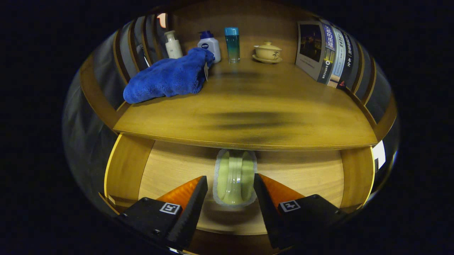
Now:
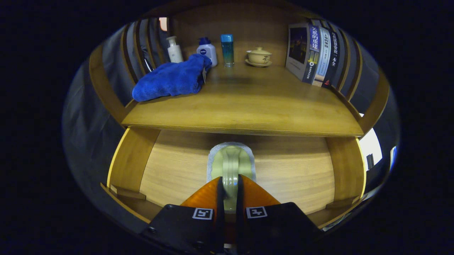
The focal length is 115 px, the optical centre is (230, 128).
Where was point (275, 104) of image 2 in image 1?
[293, 109]
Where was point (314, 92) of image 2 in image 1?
[329, 93]
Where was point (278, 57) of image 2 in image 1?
[288, 54]
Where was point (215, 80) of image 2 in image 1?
[219, 77]
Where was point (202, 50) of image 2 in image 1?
[204, 44]
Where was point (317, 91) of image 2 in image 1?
[332, 93]
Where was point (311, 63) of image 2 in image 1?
[327, 62]
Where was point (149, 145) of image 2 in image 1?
[145, 151]
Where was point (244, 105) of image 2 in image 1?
[256, 110]
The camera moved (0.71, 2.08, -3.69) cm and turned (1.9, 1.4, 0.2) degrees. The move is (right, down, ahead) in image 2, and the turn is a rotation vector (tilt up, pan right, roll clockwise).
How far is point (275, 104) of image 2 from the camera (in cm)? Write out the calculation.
Match in image 1: (293, 109)
Lens distortion: too large to triangulate
Depth ~ 17.7 cm
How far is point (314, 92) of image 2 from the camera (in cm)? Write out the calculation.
Match in image 1: (329, 93)
Lens distortion: too large to triangulate
Depth ~ 20.3 cm
